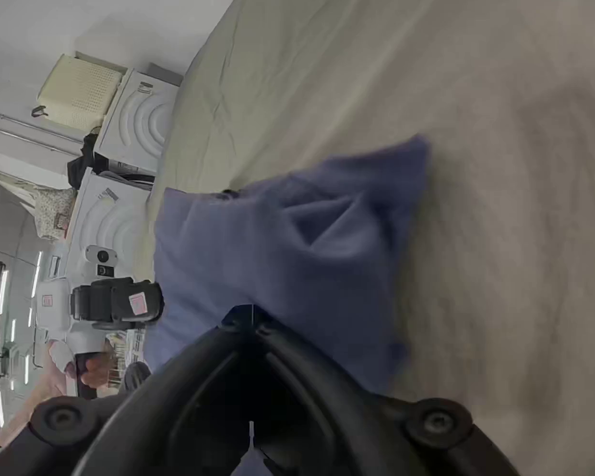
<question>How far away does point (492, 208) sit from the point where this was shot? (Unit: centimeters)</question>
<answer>7.8</answer>
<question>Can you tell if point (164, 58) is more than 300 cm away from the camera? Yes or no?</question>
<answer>No</answer>
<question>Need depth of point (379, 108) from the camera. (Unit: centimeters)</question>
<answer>11.9</answer>
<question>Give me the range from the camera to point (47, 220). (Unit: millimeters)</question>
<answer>990</answer>
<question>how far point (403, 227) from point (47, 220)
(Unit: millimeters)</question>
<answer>1578</answer>
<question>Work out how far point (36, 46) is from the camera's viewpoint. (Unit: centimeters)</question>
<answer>86.2</answer>
